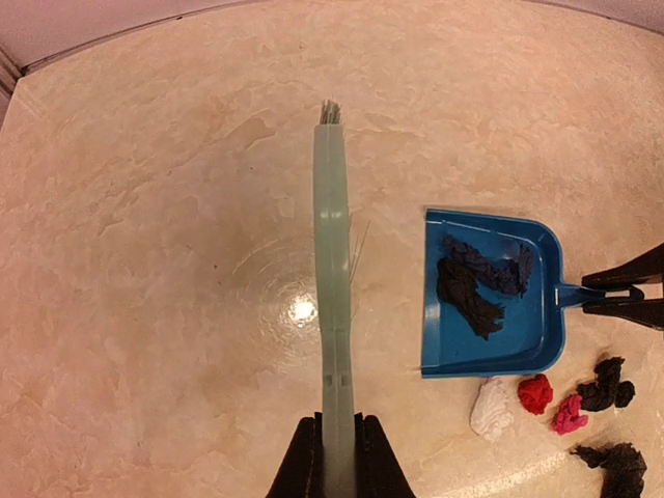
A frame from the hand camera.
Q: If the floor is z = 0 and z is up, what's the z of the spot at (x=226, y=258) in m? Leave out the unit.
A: 0.000
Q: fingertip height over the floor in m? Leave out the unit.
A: 0.157
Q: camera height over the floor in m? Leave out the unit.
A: 0.262
